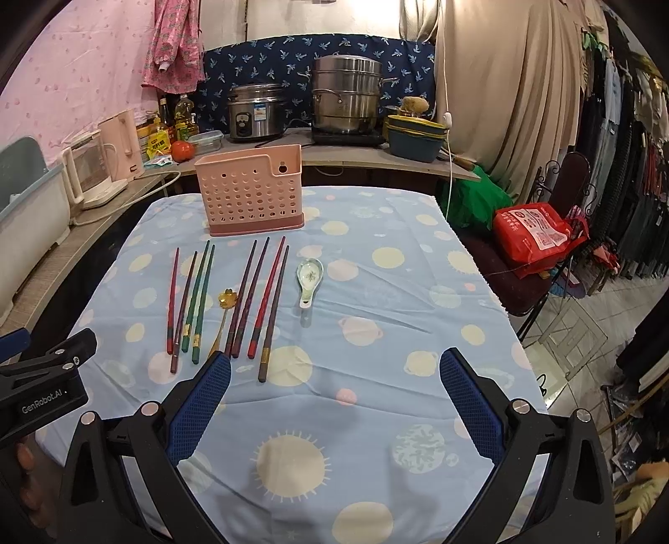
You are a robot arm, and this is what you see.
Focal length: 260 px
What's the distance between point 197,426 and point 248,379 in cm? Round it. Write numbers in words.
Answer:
nineteen centimetres
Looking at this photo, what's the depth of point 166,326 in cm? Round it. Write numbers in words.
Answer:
twenty-nine centimetres
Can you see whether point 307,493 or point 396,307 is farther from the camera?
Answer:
point 396,307
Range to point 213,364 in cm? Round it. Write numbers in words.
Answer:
ten centimetres
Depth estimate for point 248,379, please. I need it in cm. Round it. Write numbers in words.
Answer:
twenty-five centimetres
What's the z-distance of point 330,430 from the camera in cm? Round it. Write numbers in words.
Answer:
twenty-one centimetres
